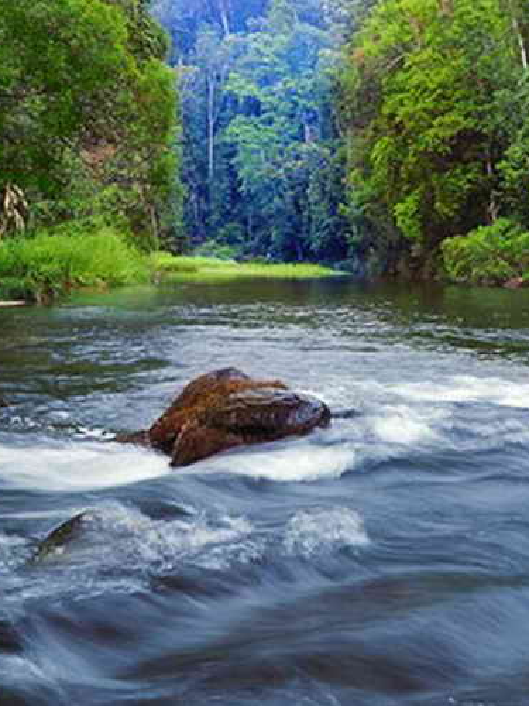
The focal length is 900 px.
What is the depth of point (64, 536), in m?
4.404
